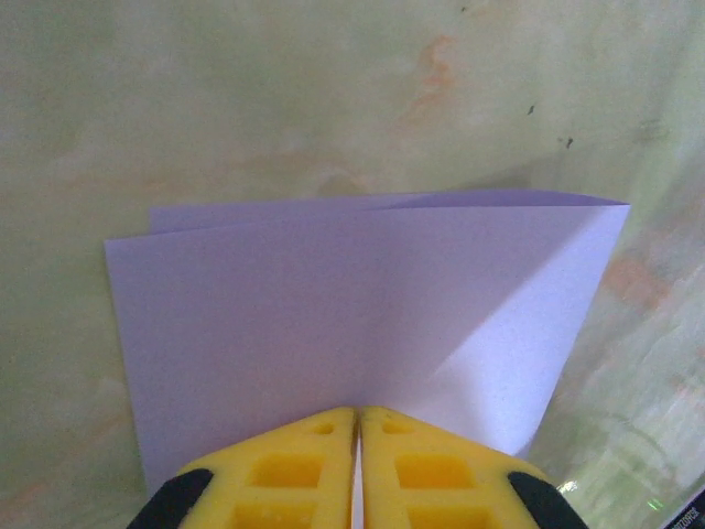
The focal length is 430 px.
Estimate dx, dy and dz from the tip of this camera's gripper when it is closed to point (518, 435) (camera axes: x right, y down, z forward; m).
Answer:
(0.050, 0.023, 0.038)

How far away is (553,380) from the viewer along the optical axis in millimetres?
128

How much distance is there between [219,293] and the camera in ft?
0.209

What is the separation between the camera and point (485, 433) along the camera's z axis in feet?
0.393

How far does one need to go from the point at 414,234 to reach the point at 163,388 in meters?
0.048

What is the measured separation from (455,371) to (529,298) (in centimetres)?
2.4

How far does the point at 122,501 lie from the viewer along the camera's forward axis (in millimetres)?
70

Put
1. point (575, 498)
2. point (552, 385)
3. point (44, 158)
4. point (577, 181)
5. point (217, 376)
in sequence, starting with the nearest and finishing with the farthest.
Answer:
point (44, 158)
point (217, 376)
point (577, 181)
point (552, 385)
point (575, 498)

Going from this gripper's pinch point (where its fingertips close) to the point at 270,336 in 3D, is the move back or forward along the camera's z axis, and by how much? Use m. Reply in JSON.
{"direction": "back", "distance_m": 0.024}

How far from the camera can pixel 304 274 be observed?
69 millimetres

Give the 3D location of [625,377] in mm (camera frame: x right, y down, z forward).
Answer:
(108, 45, 170)

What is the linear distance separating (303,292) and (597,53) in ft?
0.259

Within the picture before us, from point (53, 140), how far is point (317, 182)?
0.034 m

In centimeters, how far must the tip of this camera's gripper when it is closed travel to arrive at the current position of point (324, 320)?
2.9

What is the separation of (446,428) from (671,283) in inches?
4.44

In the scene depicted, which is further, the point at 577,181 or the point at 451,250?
the point at 577,181

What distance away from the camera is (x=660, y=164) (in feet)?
0.397

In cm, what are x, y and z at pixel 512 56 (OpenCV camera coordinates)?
(2.9, -3.8, 7.8)

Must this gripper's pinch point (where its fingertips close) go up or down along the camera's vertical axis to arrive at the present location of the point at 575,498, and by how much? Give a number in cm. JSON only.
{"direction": "down", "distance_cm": 7.8}

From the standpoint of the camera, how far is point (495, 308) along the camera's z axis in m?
0.096

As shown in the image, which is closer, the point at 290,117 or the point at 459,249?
the point at 290,117

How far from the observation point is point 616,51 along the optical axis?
0.303ft

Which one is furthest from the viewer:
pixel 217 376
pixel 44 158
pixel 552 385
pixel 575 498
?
pixel 575 498

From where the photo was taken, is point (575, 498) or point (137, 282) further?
point (575, 498)

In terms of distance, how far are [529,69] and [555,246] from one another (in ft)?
0.124

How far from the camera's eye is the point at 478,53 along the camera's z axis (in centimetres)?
7.4

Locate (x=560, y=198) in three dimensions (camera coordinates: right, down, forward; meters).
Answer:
(0.046, -0.015, 0.096)
